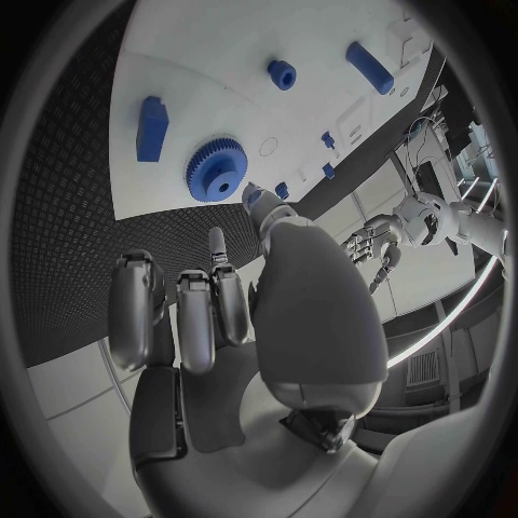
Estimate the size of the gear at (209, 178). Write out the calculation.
Physical size ≈ 5.8 cm
Edge pixels: (194, 199), (237, 142)
Size in the image = sqrt((237 - 194)^2 + (199 - 142)^2) = 71 px
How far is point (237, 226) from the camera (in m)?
0.318
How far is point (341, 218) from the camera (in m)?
1.435
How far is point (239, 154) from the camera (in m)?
0.117
